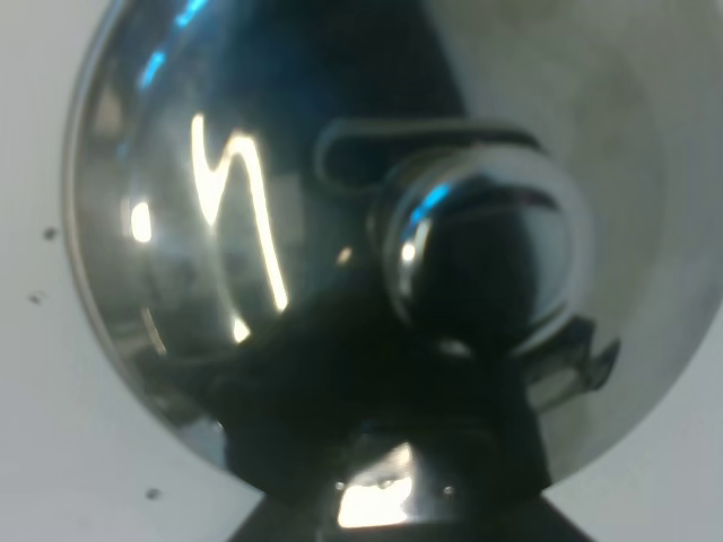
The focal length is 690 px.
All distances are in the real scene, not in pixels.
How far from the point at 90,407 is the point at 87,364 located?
0.047ft

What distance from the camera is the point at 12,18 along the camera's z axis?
200 mm

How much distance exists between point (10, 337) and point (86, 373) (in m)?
0.025

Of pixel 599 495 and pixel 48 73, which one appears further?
pixel 599 495

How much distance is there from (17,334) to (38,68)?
0.079m

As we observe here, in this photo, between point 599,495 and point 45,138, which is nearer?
point 45,138

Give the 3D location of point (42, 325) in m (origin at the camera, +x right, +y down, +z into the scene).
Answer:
(-0.097, 0.016, 0.209)

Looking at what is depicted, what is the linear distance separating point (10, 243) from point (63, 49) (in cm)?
6.0

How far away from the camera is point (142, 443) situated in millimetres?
232

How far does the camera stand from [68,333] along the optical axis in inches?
8.39

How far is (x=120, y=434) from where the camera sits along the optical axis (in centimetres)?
22.7

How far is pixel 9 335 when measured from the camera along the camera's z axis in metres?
0.204

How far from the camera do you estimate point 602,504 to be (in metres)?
0.288

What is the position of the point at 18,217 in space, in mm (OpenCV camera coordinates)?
(-103, -16, 208)

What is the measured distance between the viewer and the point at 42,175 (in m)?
0.208

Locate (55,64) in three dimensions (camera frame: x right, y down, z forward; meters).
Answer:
(-0.091, -0.061, 0.205)

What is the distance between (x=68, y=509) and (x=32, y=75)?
0.450 ft

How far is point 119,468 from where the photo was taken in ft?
0.756

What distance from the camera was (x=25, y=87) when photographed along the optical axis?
0.205 m
